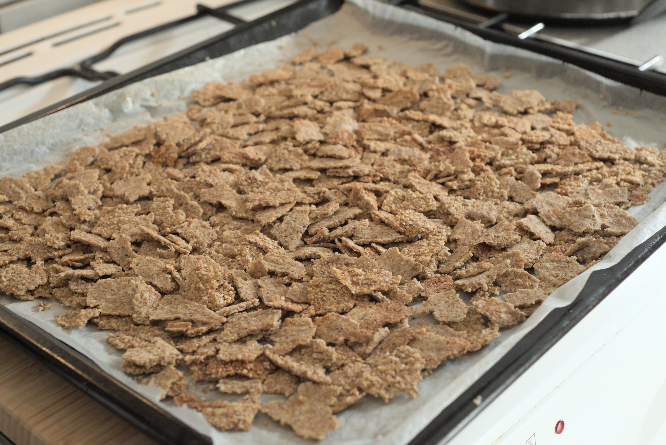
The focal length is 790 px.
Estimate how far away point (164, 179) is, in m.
0.54
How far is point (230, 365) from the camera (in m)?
0.40
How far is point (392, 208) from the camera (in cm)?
49.9
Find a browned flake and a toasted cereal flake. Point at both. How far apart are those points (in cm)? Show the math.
Browned flake: at (306, 362), depth ≈ 40.2 cm
Toasted cereal flake: at (184, 311), depth ≈ 43.0 cm
Gap in the image plane ≈ 7.1 cm
Depth gap = 43.0 - 40.2 = 2.8 cm
Distance = sqrt(gap in the image plane^2 + depth gap^2) = sqrt(7.1^2 + 2.8^2) = 7.6 cm
